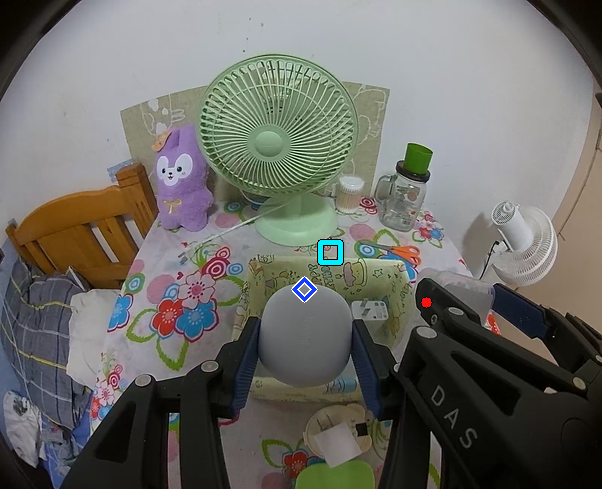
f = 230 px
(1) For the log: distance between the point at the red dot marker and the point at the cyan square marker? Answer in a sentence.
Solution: I get 32.6 cm.
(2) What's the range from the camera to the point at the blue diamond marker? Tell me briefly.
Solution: Depth: 11.9 cm.
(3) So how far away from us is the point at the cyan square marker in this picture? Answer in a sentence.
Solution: I'd estimate 42.8 cm.
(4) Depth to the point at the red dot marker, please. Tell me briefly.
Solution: Close to 10.4 cm.
